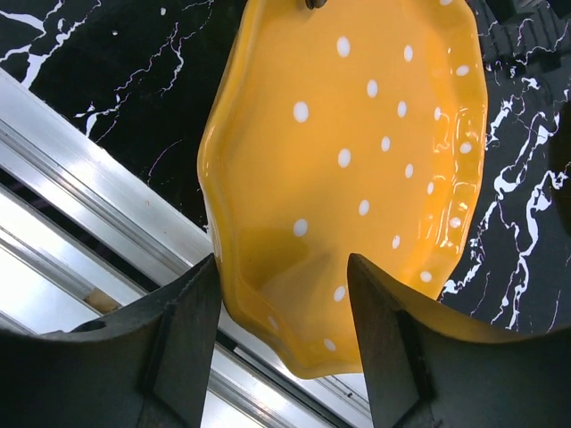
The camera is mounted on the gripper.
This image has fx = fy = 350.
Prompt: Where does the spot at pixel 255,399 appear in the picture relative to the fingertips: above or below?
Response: below

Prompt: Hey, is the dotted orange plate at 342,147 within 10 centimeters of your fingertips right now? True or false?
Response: true

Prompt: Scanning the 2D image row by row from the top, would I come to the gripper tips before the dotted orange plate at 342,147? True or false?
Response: false

